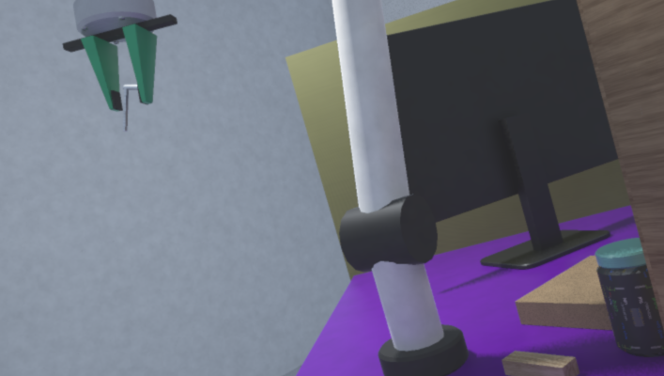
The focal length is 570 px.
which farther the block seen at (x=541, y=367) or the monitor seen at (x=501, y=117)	the monitor
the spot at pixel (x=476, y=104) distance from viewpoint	44.3 inches
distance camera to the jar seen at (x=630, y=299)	22.9 inches
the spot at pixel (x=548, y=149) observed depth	46.3 inches
